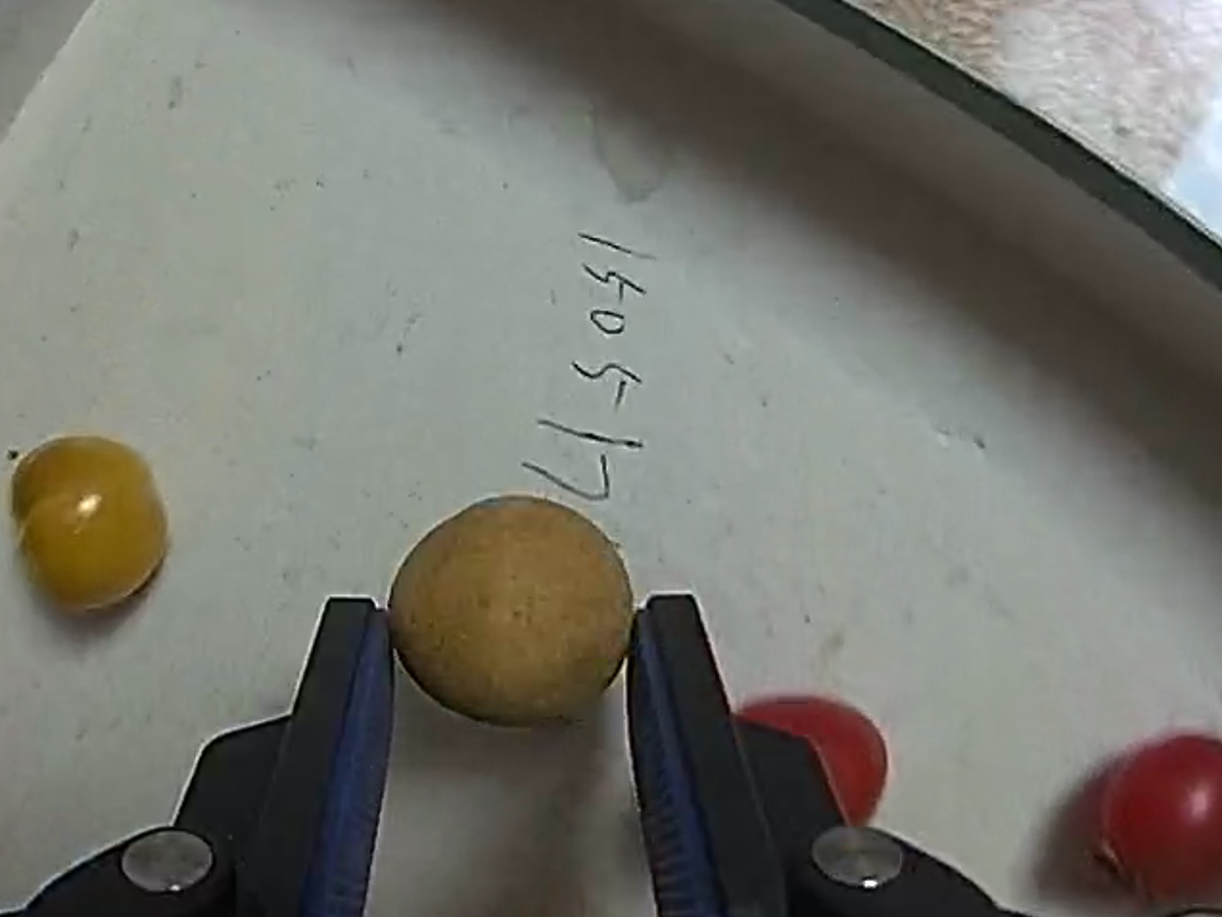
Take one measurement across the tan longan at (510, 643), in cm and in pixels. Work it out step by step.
True size ~ 2.4 cm
Opposite edges: (510, 495), (510, 728)
Apparent size = 728 - 495 = 233 px
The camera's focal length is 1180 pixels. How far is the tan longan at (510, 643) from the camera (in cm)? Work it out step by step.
Depth = focal length * true size / apparent size = 1180 * 2.4 / 233 = 12.2 cm
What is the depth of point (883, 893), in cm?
7.3
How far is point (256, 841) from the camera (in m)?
0.082
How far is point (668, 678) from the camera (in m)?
0.103
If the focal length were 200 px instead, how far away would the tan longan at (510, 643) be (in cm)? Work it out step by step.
Depth = focal length * true size / apparent size = 200 * 2.4 / 233 = 2.1 cm
